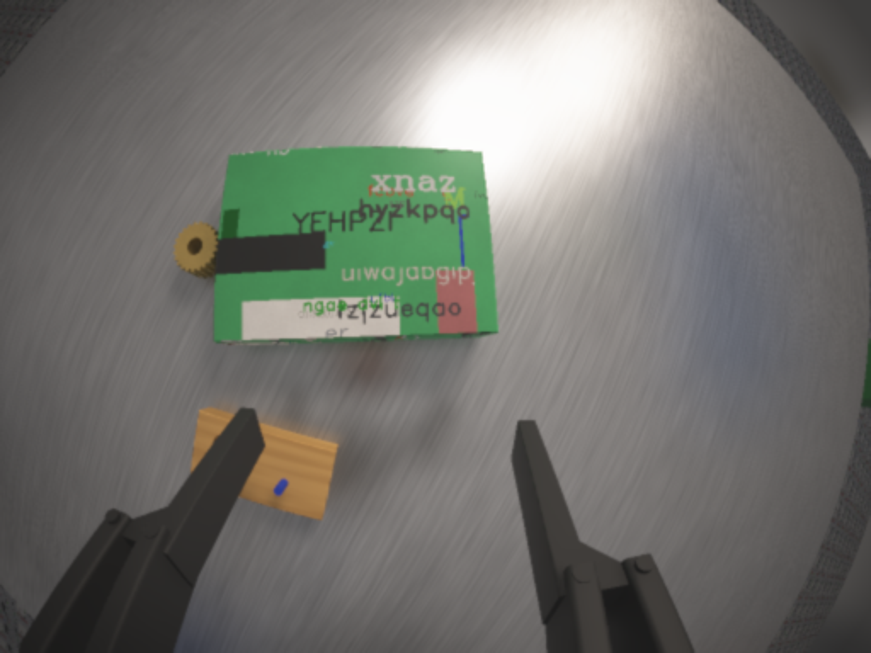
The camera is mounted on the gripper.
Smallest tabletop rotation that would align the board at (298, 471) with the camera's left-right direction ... 13°
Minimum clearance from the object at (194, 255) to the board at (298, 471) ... 2.4 inches
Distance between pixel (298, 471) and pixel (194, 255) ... 4.2 inches
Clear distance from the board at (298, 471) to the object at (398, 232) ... 1.3 inches
